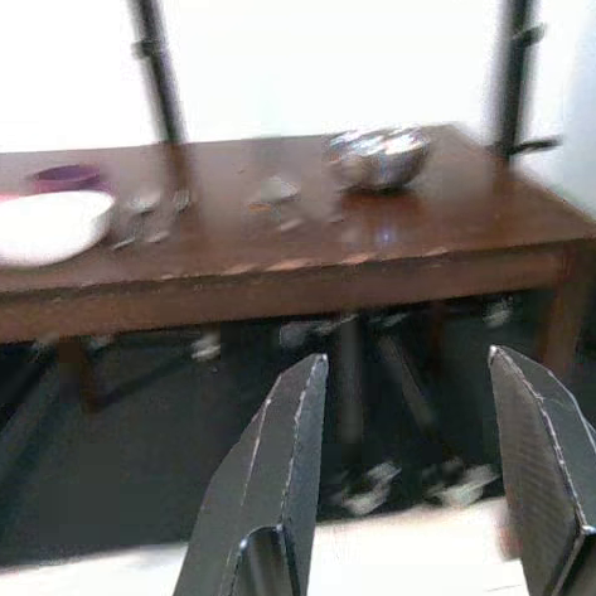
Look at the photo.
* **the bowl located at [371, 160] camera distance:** 0.70 metres.
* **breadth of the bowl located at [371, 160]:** 0.14 metres.
